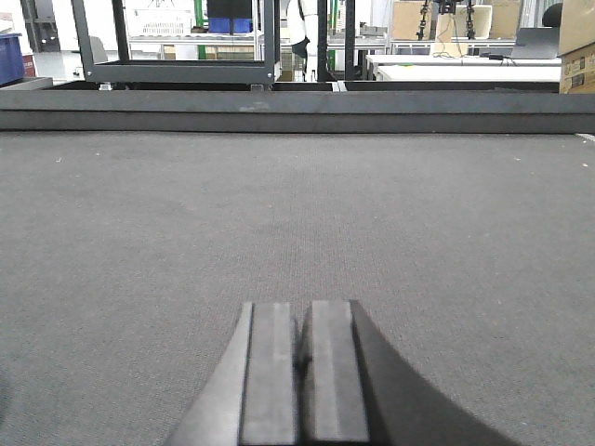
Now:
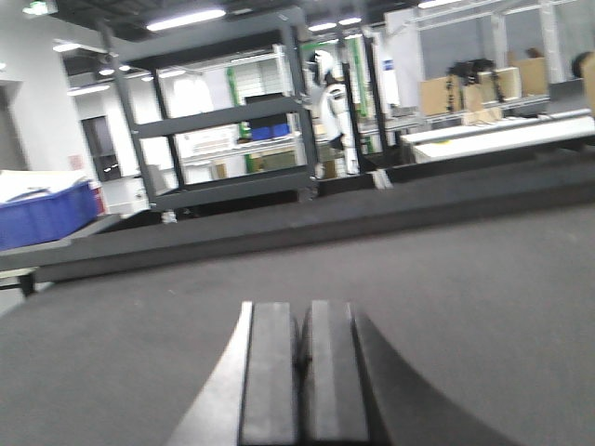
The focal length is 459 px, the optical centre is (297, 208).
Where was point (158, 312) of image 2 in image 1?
[81, 171]
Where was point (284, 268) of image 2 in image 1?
[226, 150]
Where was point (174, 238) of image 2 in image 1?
[108, 103]
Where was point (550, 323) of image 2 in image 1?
[485, 225]
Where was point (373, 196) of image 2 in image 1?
[330, 94]
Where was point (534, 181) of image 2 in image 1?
[492, 103]
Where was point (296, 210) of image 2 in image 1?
[247, 95]
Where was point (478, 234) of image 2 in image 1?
[428, 146]
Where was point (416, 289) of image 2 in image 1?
[359, 184]
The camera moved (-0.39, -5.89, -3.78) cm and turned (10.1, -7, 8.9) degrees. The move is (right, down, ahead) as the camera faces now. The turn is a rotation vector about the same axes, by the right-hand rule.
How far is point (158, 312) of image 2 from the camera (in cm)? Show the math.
Match in image 1: (81, 171)
Lens distortion: small
With the camera's turn undone = (81, 171) rotated by (-10.1, 7, -8.9) degrees = (148, 280)
Shift in y = 280 - 312 = -32 px
Pixels from centre = 280 - 208 = 72 px
Depth = (focal length * move down - pixels from centre * move ahead) / shift = (459 * (-5.89) - 72 * (-3.78)) / (-32) = (-2703.51 - (-272.16)) / (-32) = -2431.35 / (-32) = 76.0 cm
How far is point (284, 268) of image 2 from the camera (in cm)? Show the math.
Match in image 1: (226, 150)
Lens distortion: small
With the camera's turn undone = (226, 150) rotated by (-10.1, 7, -8.9) degrees = (281, 238)
Shift in y = 238 - 268 = -30 px
Pixels from centre = 238 - 208 = 30 px
Depth = (focal length * move down - pixels from centre * move ahead) / shift = (459 * (-5.89) - 30 * (-3.78)) / (-30) = (-2703.51 - (-113.4)) / (-30) = -2590.11 / (-30) = 86.3 cm
